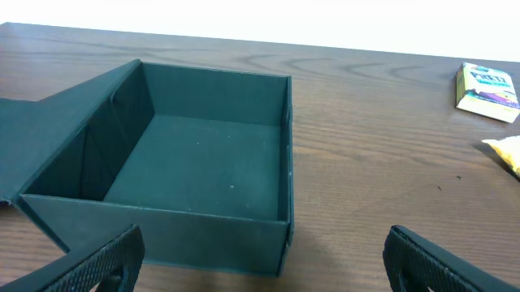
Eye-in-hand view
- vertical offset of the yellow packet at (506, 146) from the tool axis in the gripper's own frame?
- 7.5 centimetres down
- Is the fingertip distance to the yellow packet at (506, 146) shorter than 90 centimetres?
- Yes
